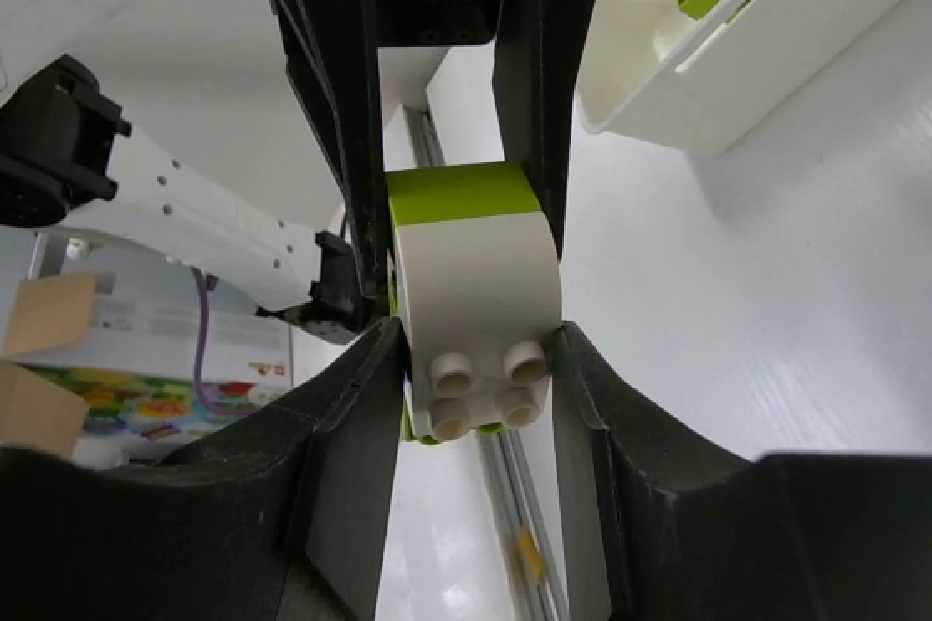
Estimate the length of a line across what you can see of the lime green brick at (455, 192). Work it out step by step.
Physical span ~ 3.2 cm
Endpoints: (388, 200), (529, 184)
Span in the image = sqrt((529 - 388)**2 + (200 - 184)**2) = 142 px
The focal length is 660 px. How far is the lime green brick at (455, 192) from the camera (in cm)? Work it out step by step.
Distance from the camera = focal length * physical span / span in the image = 660 * 3.2 / 142 = 14.9 cm
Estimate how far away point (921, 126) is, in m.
0.30
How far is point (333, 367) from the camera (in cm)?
10.9
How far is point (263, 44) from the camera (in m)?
0.73
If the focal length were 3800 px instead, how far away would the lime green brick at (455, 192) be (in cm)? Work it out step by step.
Distance from the camera = focal length * physical span / span in the image = 3800 * 3.2 / 142 = 85.6 cm
